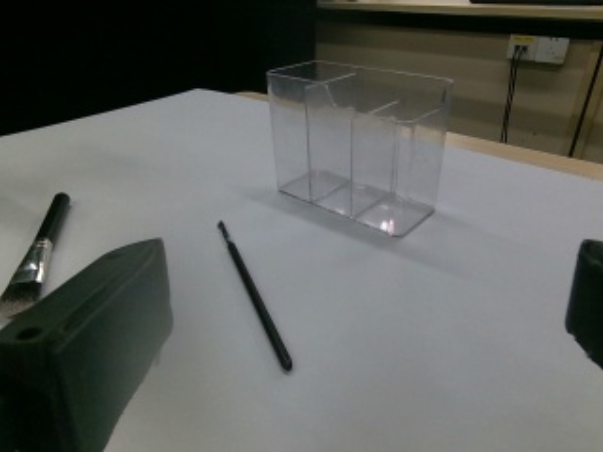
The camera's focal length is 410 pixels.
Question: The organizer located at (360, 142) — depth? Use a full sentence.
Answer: The organizer located at (360, 142) sits 0.271 m from the camera.

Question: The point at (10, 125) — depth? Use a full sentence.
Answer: The point at (10, 125) sits 0.774 m from the camera.

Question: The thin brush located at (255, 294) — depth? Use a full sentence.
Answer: The thin brush located at (255, 294) sits 0.241 m from the camera.

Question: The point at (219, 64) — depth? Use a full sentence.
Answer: The point at (219, 64) sits 1.101 m from the camera.

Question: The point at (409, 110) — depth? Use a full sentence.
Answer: The point at (409, 110) sits 0.293 m from the camera.

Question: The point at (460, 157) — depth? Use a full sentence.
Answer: The point at (460, 157) sits 0.405 m from the camera.

